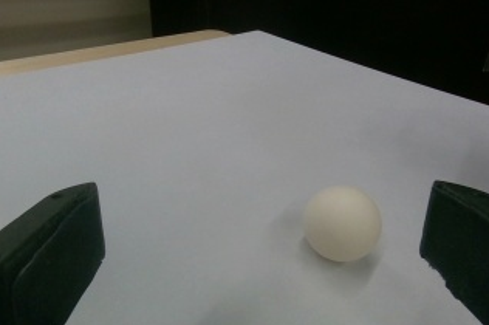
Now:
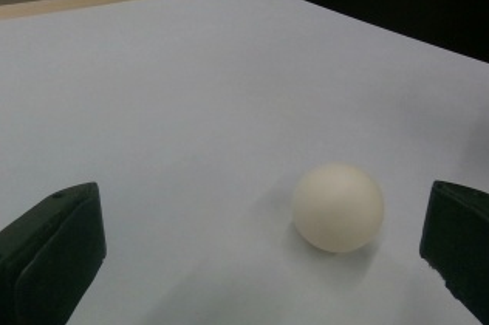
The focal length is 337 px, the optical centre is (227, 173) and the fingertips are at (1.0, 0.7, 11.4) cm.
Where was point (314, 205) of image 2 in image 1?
[322, 219]
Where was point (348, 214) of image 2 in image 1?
[351, 226]
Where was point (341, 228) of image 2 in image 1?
[345, 238]
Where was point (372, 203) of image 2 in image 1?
[372, 217]
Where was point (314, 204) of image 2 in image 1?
[322, 218]
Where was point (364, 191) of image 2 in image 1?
[365, 207]
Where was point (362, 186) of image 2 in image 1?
[363, 203]
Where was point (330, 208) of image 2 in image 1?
[335, 221]
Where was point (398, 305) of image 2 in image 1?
[399, 308]
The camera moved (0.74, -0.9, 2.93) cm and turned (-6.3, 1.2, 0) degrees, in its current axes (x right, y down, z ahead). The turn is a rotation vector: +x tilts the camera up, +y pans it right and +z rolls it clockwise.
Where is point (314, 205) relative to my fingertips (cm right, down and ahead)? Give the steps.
Match in image 1: (322, 219)
Lens distortion: small
Corrected for the turn = (322, 219) rotated by (6.3, -1.2, 0) degrees = (314, 182)
Shift in y = 182 - 205 = -23 px
Pixels from centre = 182 - 173 = 9 px
Depth = (focal length · move down - pixels from centre · move ahead) / shift = (337 · (-0.9) - 9 · 2.93) / (-23) = (-303.3 - 26.37) / (-23) = -329.67 / (-23) = 14.3 cm
Right of the camera = (x - centre x) · depth / focal length = (314 - 227) · 14.3 / 337 = 3.7 cm
Down from the camera = (y - centre y) · depth / focal length = (205 - 173) · 14.3 / 337 = 1.4 cm
From the fingertips = (right, down, depth) - fingertips = (3.7, 1.4, 14.3) - (1.0, 0.7, 11.4) = (2.7, 0.7, 2.9) cm
If I closed now, would that point be between the fingertips? no
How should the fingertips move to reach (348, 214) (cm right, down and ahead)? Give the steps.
Match in image 1: (351, 226)
Lens distortion: small
Corrected for the turn = (351, 226) rotated by (6.3, -1.2, 0) degrees = (342, 188)
Shift in y = 188 - 214 = -26 px
Pixels from centre = 188 - 173 = 15 px
Depth = (focal length · move down - pixels from centre · move ahead) / shift = (337 · (-0.9) - 15 · 2.93) / (-26) = (-303.3 - 43.95) / (-26) = -347.25 / (-26) = 13.4 cm
Right of the camera = (x - centre x) · depth / focal length = (348 - 227) · 13.4 / 337 = 4.8 cm
Down from the camera = (y - centre y) · depth / focal length = (214 - 173) · 13.4 / 337 = 1.6 cm
From the fingertips = (right, down, depth) - fingertips = (4.8, 1.6, 13.4) - (1.0, 0.7, 11.4) = (3.8, 0.9, 2.0) cm
If I closed now, would that point be between the fingertips? no
